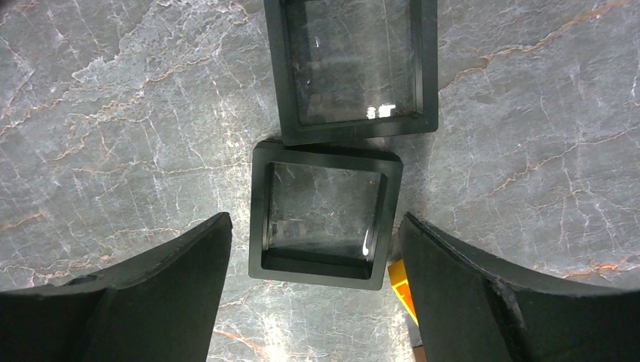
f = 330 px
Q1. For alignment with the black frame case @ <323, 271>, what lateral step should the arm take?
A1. right 0.4 cm

